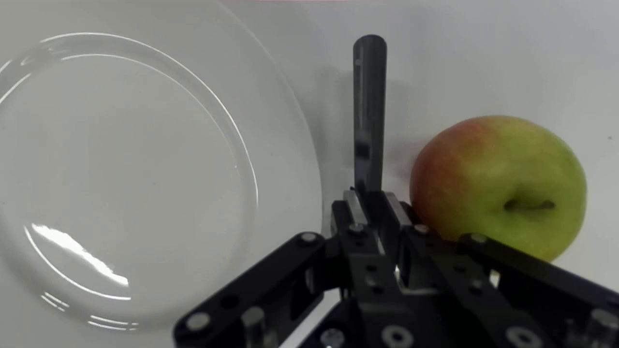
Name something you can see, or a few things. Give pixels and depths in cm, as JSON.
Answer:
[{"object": "apple", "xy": [498, 188], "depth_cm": 12.7}, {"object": "white plate", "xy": [285, 193], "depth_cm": 19.6}, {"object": "handle", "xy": [370, 121], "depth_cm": 16.5}]

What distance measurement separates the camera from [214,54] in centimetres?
18.3

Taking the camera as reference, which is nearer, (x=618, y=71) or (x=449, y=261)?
(x=449, y=261)

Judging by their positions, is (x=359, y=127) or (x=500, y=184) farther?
(x=359, y=127)

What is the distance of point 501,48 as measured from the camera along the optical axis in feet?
0.57

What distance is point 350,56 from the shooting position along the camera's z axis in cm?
18.3

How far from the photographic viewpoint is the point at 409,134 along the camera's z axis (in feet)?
0.62

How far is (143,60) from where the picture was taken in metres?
0.18

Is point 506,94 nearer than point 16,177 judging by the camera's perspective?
Yes

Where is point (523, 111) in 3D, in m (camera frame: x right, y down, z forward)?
(0.119, -0.034, 0.180)

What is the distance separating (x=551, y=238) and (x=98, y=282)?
0.828ft

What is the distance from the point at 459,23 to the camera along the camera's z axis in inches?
6.86

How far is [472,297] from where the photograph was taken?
8.2 centimetres

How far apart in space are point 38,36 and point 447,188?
0.750ft

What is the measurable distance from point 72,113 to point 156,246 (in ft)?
0.31

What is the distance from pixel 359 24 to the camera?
0.18m

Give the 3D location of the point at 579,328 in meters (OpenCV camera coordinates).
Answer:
(0.074, 0.042, 0.090)

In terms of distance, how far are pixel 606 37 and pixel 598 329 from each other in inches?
6.35
